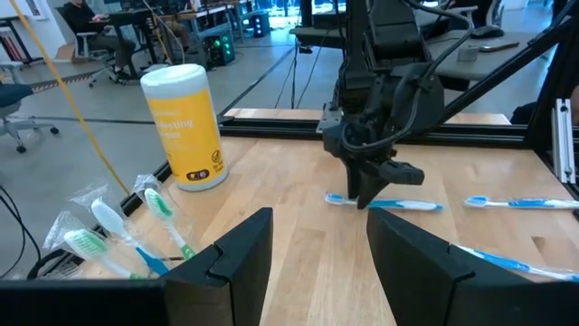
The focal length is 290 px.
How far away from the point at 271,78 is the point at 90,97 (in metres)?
2.56

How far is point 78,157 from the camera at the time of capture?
2575 millimetres

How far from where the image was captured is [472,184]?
0.51 metres

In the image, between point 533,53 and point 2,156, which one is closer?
point 533,53

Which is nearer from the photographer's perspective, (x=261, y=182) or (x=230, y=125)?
(x=261, y=182)

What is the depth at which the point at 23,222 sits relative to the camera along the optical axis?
186.9 cm

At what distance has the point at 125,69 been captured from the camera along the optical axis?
451.8 cm

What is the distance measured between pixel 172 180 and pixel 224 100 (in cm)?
290.0

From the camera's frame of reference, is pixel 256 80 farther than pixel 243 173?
Yes

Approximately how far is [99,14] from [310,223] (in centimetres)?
502.5

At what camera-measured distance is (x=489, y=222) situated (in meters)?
0.43

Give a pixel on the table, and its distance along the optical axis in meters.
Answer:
(317, 244), 0.424 meters

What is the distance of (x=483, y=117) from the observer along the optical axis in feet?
2.31

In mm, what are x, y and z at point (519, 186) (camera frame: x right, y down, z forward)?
(388, 34, 493)

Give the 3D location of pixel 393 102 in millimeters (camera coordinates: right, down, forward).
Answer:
(118, -73, 340)

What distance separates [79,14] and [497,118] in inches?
206.72

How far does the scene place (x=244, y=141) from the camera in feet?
2.35

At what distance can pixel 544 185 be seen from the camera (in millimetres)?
490
